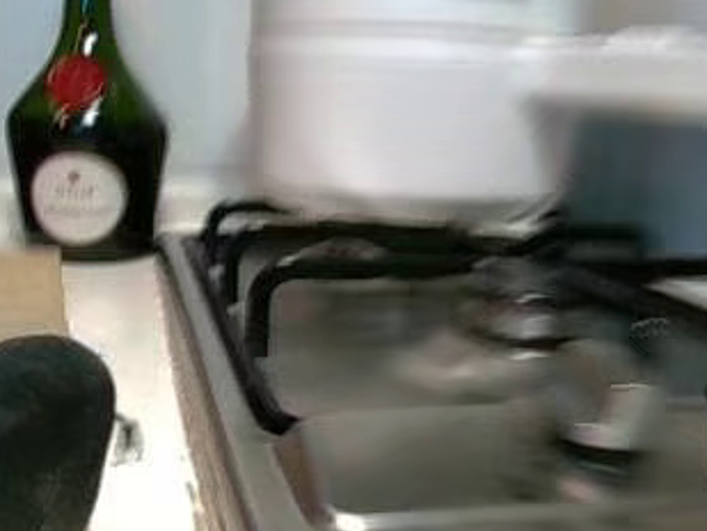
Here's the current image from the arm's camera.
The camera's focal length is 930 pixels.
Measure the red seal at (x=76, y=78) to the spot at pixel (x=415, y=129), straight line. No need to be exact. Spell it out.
Nine inches.
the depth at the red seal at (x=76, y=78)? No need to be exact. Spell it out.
Twenty-two inches.
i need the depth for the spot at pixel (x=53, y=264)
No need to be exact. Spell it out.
Twenty inches.
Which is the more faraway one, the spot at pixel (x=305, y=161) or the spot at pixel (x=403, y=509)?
The spot at pixel (x=305, y=161).
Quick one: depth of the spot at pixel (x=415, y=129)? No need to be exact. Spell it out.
Eighteen inches.
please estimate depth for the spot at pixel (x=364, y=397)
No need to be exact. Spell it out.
Thirteen inches.
